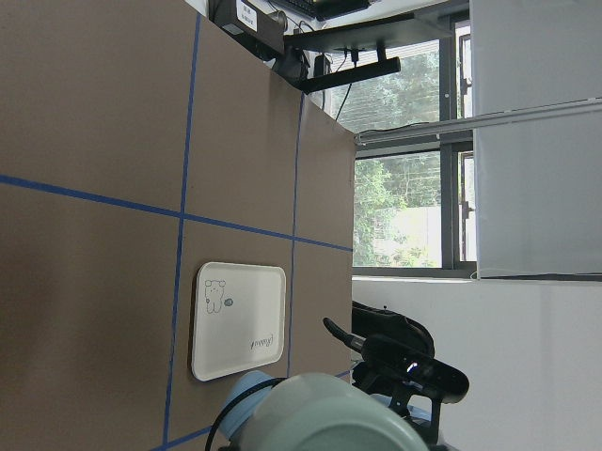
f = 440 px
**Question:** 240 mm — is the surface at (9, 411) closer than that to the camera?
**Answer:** no

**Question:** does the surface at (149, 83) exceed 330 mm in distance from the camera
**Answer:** yes

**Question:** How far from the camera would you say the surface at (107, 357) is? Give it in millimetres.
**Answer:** about 650 mm

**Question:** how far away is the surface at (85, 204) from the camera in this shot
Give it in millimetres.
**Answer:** about 625 mm

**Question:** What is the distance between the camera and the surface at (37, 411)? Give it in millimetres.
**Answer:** about 557 mm

